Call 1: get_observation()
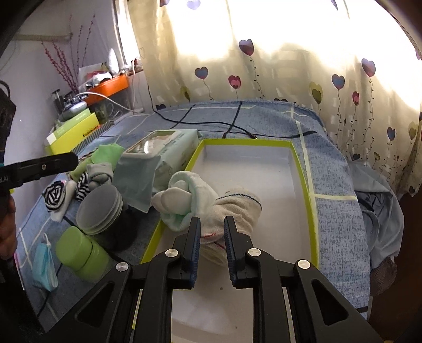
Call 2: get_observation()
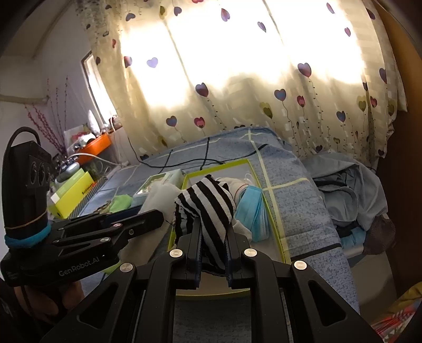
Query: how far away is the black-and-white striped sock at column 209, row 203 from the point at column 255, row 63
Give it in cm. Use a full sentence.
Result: The distance of the point at column 255, row 63 from the black-and-white striped sock at column 209, row 203 is about 61.9cm.
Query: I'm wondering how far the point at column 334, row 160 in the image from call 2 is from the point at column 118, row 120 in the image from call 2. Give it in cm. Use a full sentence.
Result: The actual distance between the point at column 118, row 120 in the image from call 2 and the point at column 334, row 160 in the image from call 2 is close to 109.6cm.
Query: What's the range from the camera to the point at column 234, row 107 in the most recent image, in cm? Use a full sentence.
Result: The scene depth at the point at column 234, row 107 in the most recent image is 58.1cm.
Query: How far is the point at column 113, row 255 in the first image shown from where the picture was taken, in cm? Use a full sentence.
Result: Along the camera's viewing axis, the point at column 113, row 255 in the first image shown is 16.9cm out.
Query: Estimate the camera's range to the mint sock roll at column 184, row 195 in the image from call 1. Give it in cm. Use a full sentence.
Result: The distance between the lens and the mint sock roll at column 184, row 195 in the image from call 1 is 15.5cm.
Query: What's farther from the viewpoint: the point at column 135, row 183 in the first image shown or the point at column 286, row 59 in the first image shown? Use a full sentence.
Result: From the camera's viewpoint, the farther of the point at column 135, row 183 in the first image shown and the point at column 286, row 59 in the first image shown is the point at column 286, row 59 in the first image shown.
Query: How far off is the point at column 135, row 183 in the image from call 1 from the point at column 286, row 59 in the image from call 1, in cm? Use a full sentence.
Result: The 3D distance between the point at column 286, row 59 in the image from call 1 and the point at column 135, row 183 in the image from call 1 comes to 52.0cm.
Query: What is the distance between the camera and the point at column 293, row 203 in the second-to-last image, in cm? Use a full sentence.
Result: The scene depth at the point at column 293, row 203 in the second-to-last image is 18.9cm.
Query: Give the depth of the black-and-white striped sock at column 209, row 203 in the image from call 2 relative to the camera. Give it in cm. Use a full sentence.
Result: The estimated depth of the black-and-white striped sock at column 209, row 203 in the image from call 2 from the camera is 10.9cm.
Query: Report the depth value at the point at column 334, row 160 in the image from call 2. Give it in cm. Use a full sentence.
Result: The scene depth at the point at column 334, row 160 in the image from call 2 is 50.4cm.
